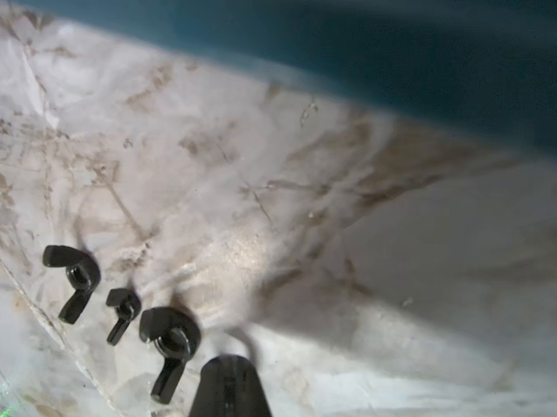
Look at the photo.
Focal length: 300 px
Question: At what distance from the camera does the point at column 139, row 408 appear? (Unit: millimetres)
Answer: 141 millimetres

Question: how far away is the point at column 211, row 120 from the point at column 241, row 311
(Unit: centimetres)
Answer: 6.3 centimetres

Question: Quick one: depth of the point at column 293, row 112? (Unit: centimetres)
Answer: 8.3 centimetres

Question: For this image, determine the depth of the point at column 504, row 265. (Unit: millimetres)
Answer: 84 millimetres

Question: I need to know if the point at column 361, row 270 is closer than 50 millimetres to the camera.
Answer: no

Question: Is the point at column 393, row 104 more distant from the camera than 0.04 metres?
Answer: yes

